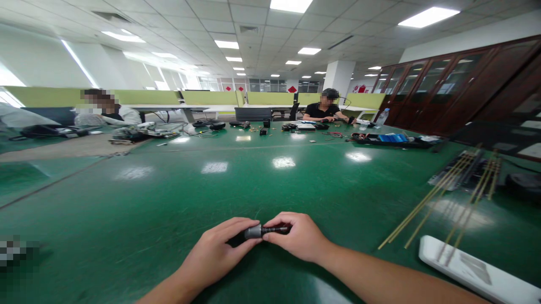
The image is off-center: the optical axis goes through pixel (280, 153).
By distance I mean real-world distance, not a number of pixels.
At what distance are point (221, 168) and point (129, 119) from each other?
2.001 meters

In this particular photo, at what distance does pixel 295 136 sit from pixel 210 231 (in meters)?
0.873

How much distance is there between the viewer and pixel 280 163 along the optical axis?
0.598 m

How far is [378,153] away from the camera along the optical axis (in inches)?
28.39

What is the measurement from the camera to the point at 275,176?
507 millimetres

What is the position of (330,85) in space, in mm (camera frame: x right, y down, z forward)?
(2043, -3698, 5404)

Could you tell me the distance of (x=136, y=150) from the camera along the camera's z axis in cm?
73.0

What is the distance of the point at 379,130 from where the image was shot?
1248 mm

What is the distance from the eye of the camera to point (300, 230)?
24.1 cm

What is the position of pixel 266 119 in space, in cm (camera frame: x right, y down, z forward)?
(-13.2, -40.1, 119.2)

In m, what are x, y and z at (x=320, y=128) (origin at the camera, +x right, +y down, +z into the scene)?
(0.350, -0.288, 1.163)

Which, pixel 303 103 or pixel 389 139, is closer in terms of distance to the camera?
pixel 389 139

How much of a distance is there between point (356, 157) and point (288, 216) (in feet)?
1.859

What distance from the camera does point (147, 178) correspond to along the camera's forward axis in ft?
1.601

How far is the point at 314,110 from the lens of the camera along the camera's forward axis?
1711 mm

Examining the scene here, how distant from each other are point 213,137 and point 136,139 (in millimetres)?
457

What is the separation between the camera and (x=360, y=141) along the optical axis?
0.882m

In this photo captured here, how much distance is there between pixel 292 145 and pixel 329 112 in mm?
1221

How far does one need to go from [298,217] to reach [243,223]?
11.0 centimetres
